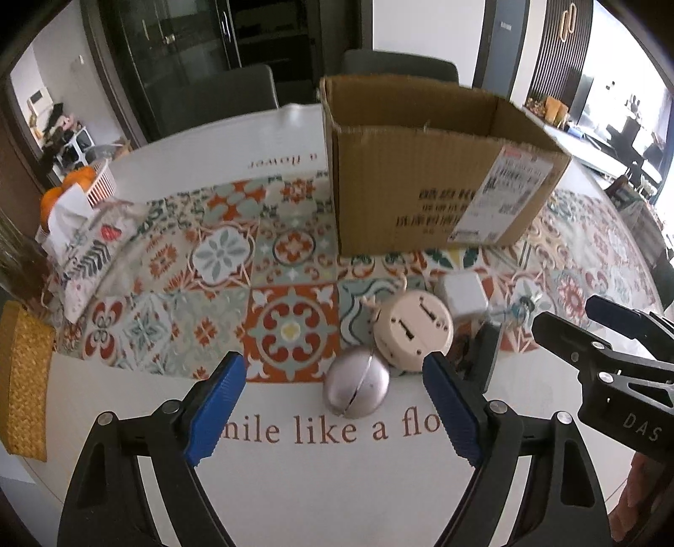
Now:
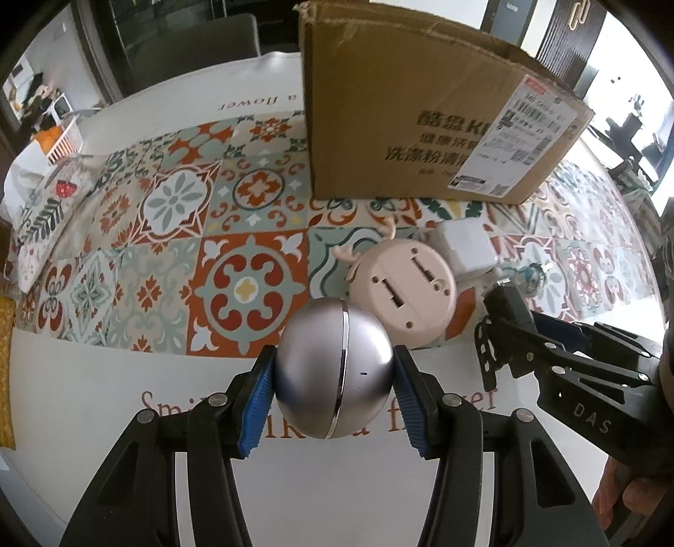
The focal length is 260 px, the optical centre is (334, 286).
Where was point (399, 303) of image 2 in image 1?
[411, 337]
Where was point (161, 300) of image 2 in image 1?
[217, 338]
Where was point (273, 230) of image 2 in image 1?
[309, 283]
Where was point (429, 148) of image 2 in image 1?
[430, 214]
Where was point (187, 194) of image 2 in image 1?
[232, 249]
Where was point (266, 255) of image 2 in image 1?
[305, 304]
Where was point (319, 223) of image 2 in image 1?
[345, 277]
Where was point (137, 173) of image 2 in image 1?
[180, 224]
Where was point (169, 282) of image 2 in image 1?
[224, 323]
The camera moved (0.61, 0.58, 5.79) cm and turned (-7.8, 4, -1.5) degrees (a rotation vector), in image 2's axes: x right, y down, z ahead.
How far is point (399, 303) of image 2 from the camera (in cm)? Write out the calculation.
In image 1: (411, 337)
Lens distortion: small
Without the rotation = (411, 337) rotated by (7.8, -4, 1.5) degrees = (390, 302)
Shift in x = 390 - 399 = -9 px, too small to triangulate
Depth: about 14.8 cm
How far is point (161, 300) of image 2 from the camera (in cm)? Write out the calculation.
In image 1: (217, 338)
Lens distortion: too large to triangulate
Depth: about 17.8 cm
